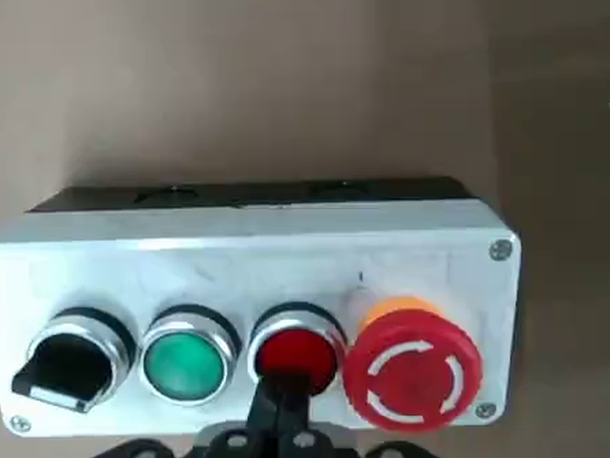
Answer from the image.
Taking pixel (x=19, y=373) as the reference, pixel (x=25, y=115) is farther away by 6.3 centimeters.
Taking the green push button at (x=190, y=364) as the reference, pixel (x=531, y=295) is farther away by 7.5 centimeters.
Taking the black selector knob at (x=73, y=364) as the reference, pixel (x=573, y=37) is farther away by 4.2 centimeters.
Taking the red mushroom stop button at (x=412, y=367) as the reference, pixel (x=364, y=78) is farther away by 5.9 centimeters.
